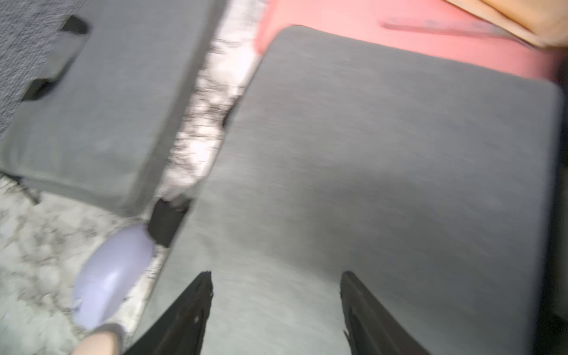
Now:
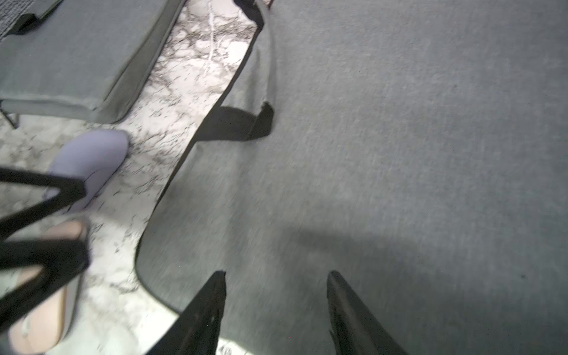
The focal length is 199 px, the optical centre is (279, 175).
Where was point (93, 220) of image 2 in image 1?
[124, 325]
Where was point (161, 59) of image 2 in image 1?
[179, 135]
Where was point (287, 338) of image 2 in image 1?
out of view
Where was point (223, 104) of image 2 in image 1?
moved
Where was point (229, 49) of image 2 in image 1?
hidden
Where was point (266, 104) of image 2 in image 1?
moved
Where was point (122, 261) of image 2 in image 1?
out of view
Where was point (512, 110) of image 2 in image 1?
out of view
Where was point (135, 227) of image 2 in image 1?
hidden
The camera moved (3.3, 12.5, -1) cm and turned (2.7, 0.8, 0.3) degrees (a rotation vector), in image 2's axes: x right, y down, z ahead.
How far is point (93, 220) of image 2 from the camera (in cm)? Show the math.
Same point in image 1: (124, 325)
Lens distortion: small, but non-square pixels can throw off triangulation
Depth by eye ≈ 22.9 cm
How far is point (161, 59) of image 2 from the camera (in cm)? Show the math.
Same point in image 1: (179, 135)
Lens distortion: small, but non-square pixels can throw off triangulation
Depth by eye ≈ 29.7 cm
